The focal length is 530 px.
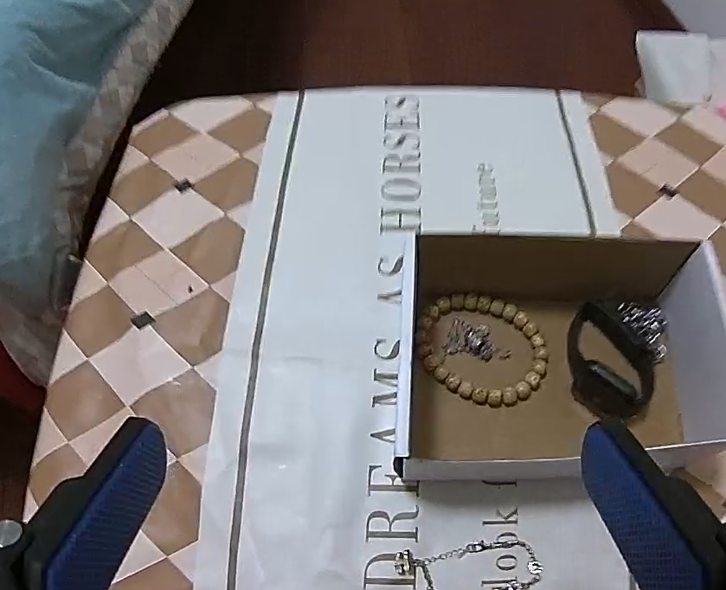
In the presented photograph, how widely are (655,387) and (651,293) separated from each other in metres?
0.062

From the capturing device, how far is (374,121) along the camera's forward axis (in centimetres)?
42.1

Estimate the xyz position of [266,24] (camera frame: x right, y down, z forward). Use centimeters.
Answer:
(-26.1, -71.8, 127.1)

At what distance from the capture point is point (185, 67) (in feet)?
3.950

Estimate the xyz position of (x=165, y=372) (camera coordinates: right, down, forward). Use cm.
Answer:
(-12.7, 5.1, 32.5)

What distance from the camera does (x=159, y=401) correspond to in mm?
316

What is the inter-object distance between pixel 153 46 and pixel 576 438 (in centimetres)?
61.9

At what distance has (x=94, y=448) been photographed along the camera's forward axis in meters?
0.302

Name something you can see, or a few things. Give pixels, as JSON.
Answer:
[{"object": "silver chain", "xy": [475, 573]}, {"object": "box", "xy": [575, 465]}]

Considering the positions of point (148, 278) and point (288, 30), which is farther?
point (288, 30)

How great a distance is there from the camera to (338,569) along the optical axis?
0.862 feet

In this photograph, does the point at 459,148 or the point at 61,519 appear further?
the point at 459,148

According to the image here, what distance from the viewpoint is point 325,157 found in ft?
1.326

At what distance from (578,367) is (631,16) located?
1.424m

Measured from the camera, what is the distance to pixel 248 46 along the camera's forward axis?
1.223 meters

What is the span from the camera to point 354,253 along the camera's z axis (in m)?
0.360

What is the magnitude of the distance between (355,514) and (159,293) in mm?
200

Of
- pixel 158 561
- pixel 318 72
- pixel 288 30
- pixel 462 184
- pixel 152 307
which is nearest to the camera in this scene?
pixel 158 561
